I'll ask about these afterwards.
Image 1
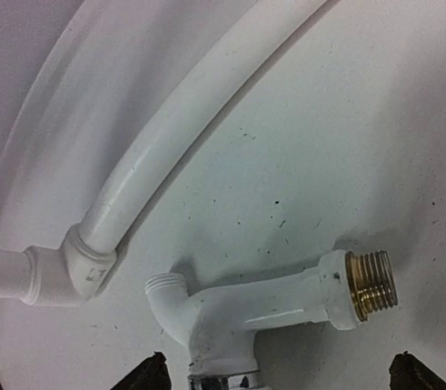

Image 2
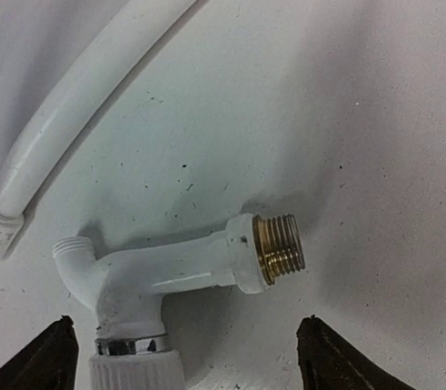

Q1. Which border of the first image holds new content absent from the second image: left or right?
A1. left

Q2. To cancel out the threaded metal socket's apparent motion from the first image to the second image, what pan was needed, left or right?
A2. left

